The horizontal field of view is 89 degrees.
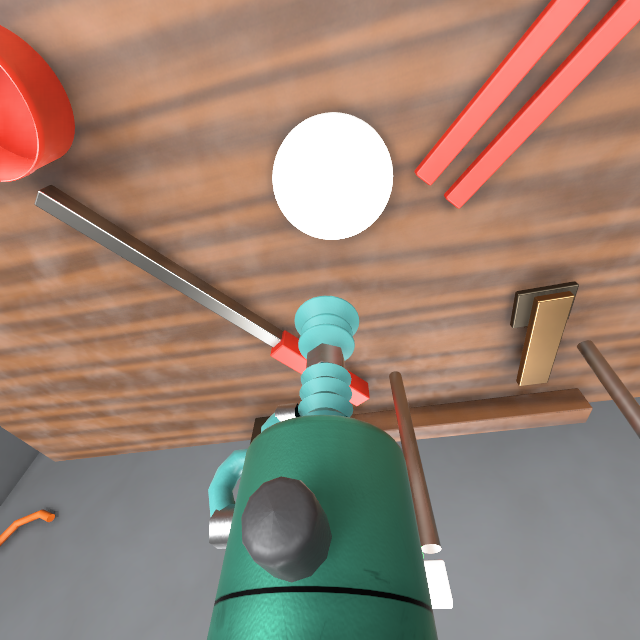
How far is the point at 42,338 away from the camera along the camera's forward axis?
0.422m

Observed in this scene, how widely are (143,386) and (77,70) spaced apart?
382 mm

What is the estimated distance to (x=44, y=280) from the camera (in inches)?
14.30

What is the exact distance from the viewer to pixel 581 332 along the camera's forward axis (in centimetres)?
39.2

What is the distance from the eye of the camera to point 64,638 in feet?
3.107

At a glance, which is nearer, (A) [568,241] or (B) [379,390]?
(A) [568,241]

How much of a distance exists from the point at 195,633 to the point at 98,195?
114.3cm

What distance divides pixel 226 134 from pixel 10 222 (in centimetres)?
24.2

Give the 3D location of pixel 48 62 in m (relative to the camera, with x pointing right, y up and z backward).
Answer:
(-0.201, 0.190, -0.238)

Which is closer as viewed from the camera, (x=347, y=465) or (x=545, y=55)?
(x=347, y=465)

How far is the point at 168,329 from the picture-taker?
1.332 feet

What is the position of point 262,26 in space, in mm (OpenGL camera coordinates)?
(-40, 203, -223)

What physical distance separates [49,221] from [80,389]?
0.926ft

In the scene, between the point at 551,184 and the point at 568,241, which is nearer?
the point at 551,184

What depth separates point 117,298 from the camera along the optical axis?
0.377m

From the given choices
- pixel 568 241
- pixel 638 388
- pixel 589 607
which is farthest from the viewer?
pixel 589 607

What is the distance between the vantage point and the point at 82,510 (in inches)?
49.28

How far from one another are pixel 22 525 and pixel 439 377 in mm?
1721

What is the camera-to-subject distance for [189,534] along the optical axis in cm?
108.7

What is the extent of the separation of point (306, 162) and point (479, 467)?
3.605 ft

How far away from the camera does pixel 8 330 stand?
1.359 feet

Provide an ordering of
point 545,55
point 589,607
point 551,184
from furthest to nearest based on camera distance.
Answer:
point 589,607 → point 551,184 → point 545,55

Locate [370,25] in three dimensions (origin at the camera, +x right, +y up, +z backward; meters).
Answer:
(0.035, 0.202, -0.221)
